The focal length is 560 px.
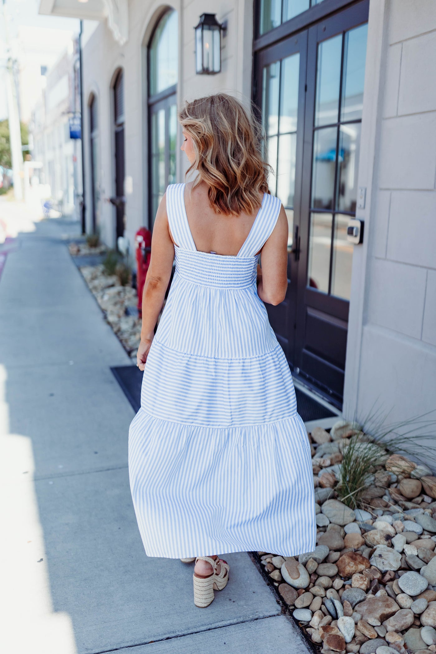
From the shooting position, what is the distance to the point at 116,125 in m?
9.70

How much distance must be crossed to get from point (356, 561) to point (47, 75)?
28657 millimetres

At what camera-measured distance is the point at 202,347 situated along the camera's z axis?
1.94 metres

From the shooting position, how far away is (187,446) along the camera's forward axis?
1945 millimetres

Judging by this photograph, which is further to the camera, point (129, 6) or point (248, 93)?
point (129, 6)

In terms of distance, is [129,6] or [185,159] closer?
[185,159]

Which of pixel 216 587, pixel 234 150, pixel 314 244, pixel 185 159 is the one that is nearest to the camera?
pixel 234 150

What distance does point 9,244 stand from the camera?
1203 centimetres

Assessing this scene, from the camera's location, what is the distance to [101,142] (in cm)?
1058

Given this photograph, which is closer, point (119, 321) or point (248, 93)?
point (248, 93)

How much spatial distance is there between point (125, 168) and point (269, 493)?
7.78 metres

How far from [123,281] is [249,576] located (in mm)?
5875

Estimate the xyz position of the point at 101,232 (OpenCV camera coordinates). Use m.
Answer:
(-2.42, -1.96, 11.68)

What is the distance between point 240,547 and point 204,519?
0.17 meters

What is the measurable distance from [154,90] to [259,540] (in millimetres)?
6691

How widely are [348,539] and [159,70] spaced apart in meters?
6.42

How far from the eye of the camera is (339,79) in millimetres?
3600

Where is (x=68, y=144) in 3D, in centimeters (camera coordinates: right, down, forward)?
(-564, -689, 2131)

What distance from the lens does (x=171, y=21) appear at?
6.53 metres

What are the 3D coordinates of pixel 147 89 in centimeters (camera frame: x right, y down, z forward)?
(-94, -315, 750)

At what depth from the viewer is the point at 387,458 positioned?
2.95 meters

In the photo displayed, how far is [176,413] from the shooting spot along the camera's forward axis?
194cm

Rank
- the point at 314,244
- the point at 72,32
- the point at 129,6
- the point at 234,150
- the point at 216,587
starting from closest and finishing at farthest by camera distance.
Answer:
the point at 234,150 → the point at 216,587 → the point at 314,244 → the point at 129,6 → the point at 72,32
